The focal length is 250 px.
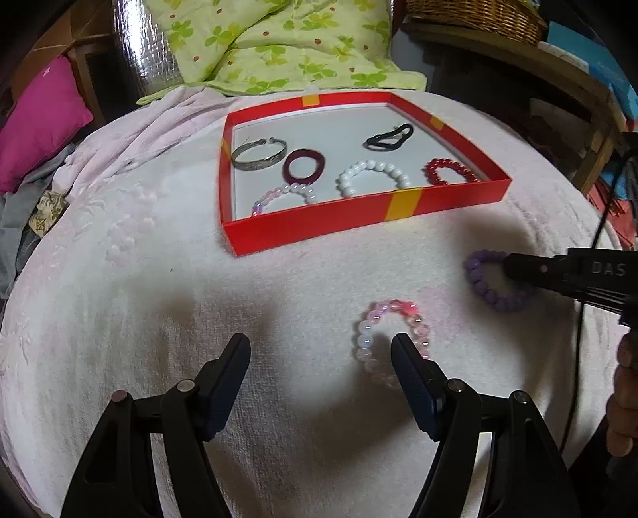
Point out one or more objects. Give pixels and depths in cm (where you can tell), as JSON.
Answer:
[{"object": "shallow red box lid", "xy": [319, 220], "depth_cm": 16.1}, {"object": "silver bangle", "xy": [258, 153]}, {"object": "pale iridescent bracelet", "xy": [276, 193]}, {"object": "pink-and-white bead bracelet", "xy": [382, 322]}, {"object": "pale pink towel", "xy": [119, 298], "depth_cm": 15.2}]

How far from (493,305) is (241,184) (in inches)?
9.14

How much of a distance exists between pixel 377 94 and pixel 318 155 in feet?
0.738

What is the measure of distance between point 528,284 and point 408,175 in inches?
5.78

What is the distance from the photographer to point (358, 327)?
13.5cm

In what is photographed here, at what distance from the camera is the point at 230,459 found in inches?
3.75

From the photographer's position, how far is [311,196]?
189 mm

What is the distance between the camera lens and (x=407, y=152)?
0.236m

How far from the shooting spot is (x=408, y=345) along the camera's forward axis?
102 millimetres

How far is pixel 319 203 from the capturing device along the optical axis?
0.149 meters

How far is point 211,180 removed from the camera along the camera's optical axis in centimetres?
23.3

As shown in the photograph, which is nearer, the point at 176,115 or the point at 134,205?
the point at 134,205

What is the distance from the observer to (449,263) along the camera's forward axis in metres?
0.156

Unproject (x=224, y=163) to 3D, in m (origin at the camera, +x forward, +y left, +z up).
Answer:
(0.204, 0.090, 0.104)

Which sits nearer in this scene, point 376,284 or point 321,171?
point 376,284

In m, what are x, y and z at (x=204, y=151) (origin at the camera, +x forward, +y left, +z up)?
(0.283, 0.159, 0.169)

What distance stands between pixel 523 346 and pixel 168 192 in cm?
35.8

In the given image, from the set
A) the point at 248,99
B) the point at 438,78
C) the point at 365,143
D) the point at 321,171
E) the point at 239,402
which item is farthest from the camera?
the point at 438,78
